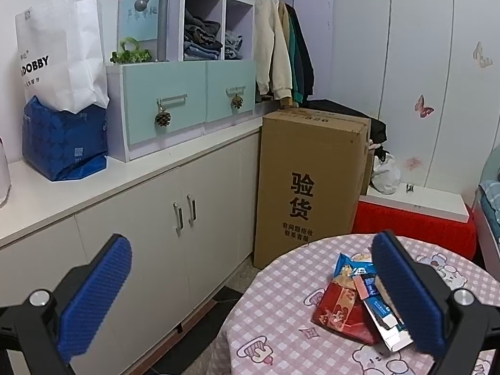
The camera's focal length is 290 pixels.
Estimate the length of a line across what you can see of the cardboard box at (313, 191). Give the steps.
Actual size ≈ 46.2 cm
Opposite edges: (259, 186), (359, 196)
Apparent size = sqrt((359 - 259)^2 + (196 - 186)^2) = 100 px
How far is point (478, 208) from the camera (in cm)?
136.4
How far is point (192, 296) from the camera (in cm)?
111.1
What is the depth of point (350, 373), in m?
0.30
